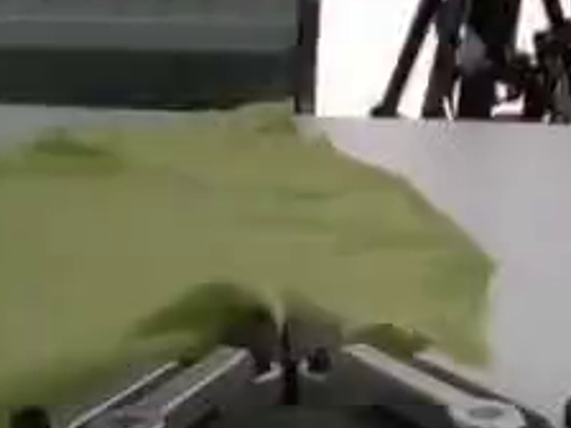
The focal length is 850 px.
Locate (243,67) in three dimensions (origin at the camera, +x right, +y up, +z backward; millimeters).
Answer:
(-72, 246, -1402)

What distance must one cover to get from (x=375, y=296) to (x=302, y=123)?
0.714 ft

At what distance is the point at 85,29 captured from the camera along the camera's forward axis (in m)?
1.03

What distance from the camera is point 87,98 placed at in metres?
1.43

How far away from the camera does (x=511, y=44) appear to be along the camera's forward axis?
3.505ft

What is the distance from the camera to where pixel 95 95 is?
56.33 inches

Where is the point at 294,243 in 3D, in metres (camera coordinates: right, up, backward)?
(0.004, -0.014, -0.437)

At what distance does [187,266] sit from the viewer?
0.41 metres

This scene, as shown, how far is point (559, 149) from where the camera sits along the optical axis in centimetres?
55.3

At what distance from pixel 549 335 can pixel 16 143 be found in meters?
0.34

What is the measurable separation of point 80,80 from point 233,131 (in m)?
0.93

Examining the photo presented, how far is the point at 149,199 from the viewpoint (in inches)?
18.55

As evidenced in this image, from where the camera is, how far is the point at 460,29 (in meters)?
1.12

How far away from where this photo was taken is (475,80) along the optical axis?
3.651 ft

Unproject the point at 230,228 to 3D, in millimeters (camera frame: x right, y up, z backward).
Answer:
(-30, -7, -448)

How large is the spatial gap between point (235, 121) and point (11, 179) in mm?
157
